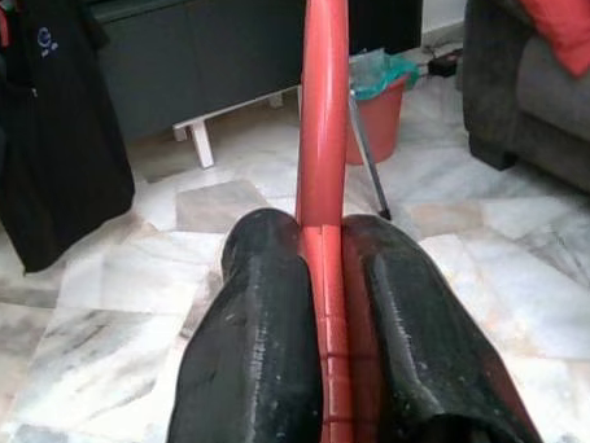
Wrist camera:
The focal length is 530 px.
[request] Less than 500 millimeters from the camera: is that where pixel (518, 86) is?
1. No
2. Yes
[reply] 1
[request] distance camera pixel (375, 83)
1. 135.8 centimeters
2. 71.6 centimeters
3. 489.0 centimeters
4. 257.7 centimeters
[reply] 1
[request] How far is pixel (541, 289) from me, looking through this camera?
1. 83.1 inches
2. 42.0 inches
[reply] 2
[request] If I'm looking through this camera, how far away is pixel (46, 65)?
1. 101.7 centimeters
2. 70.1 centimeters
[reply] 1
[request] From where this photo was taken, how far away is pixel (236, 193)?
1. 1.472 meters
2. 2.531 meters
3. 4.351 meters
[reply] 1
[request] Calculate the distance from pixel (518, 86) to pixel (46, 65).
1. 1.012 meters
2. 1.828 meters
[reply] 1
